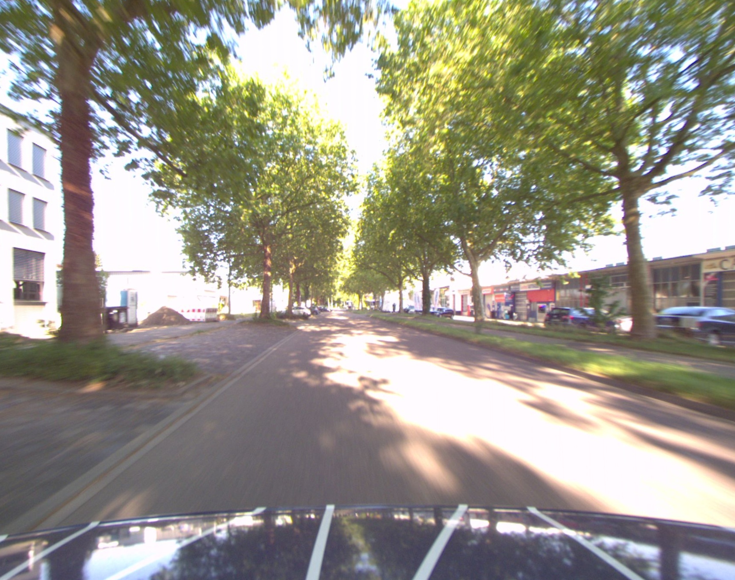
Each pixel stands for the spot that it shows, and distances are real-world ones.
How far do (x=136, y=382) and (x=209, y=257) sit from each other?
18777 millimetres

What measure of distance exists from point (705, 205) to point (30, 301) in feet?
108

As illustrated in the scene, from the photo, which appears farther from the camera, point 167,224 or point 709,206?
point 167,224

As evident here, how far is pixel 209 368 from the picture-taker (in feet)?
31.7

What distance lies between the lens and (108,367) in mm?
6267

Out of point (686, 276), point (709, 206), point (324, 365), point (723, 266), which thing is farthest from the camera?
point (686, 276)

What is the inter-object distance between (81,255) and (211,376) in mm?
3623

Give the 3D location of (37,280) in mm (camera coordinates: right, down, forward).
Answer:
(-20473, -568, 22362)

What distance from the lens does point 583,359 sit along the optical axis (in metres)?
9.24

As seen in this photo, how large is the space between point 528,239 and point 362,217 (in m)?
13.4

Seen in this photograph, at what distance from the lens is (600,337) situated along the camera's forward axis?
1402 centimetres

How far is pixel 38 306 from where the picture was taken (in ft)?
72.1

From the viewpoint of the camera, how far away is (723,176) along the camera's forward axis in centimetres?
1658

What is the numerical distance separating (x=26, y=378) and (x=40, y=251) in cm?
2226

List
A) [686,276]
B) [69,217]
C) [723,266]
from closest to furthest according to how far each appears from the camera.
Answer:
[69,217], [723,266], [686,276]

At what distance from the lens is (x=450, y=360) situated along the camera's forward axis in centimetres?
1018

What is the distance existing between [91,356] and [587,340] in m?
14.2

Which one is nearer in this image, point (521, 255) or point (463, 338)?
point (463, 338)

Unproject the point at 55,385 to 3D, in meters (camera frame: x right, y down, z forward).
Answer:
(-5.02, 1.53, 5.75)

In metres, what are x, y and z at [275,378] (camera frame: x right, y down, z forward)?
(-2.13, 2.03, 8.63)

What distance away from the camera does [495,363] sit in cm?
995

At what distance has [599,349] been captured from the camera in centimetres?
1044
